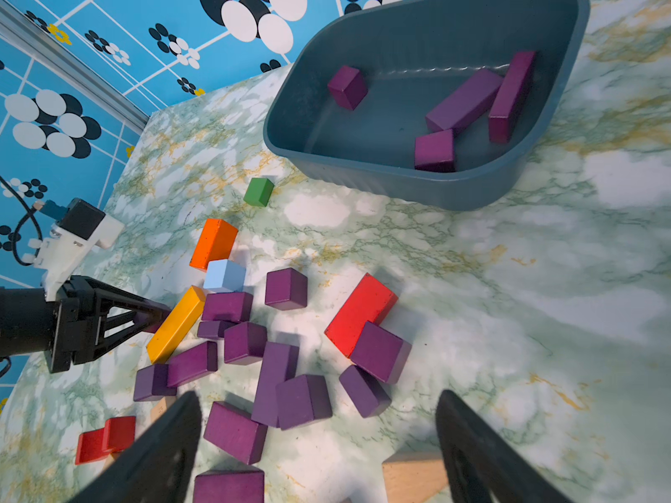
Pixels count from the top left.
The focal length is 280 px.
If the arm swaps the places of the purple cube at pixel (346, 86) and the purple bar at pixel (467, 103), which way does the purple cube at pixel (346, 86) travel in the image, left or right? right
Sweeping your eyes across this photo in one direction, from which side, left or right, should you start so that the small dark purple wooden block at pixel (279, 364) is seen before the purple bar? left
